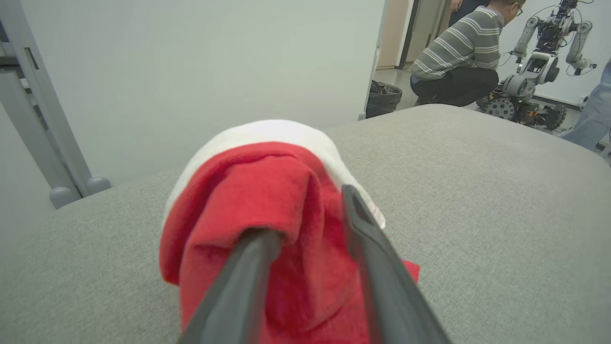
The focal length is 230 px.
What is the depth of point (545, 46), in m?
1.571
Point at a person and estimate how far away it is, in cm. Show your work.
Pixel: (458, 61)
Edges: (448, 27), (498, 81)
Size in the image = sqrt((498 - 448)^2 + (81 - 27)^2) = 74 px
Real size ≈ 47.1 cm
Depth = focal length * real size / size in the image = 230 * 47.1 / 74 = 146.4 cm
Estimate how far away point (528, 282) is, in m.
0.216
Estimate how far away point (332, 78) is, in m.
0.855
